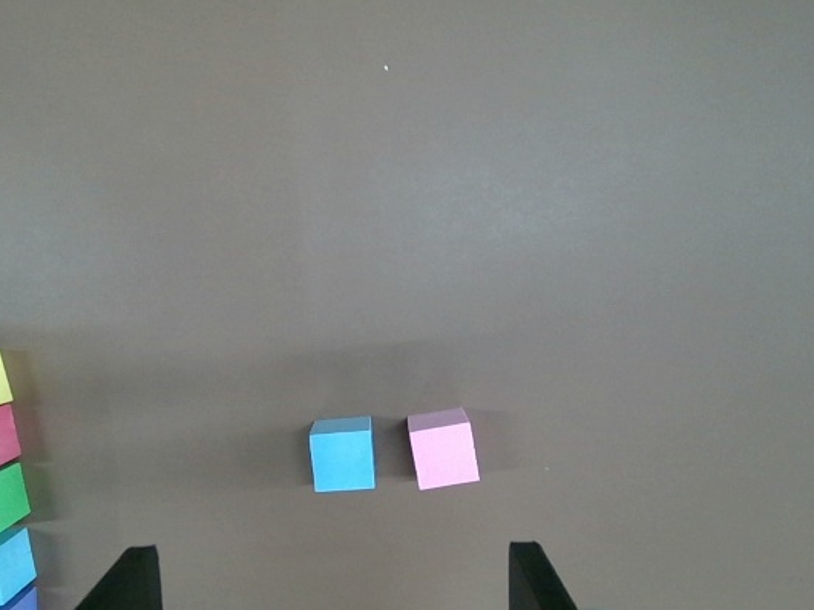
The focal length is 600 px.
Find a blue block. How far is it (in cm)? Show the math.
Position in the image: (342, 443)
Edges: (340, 419), (344, 490)
Size in the image = sqrt((344 - 340)^2 + (490 - 419)^2) = 71 px
Real size ≈ 7.1 cm
Distance = focal length * real size / size in the image = 600 * 7.1 / 71 = 60.0 cm
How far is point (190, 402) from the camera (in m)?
0.648
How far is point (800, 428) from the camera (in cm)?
62.3
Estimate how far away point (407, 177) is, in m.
0.609
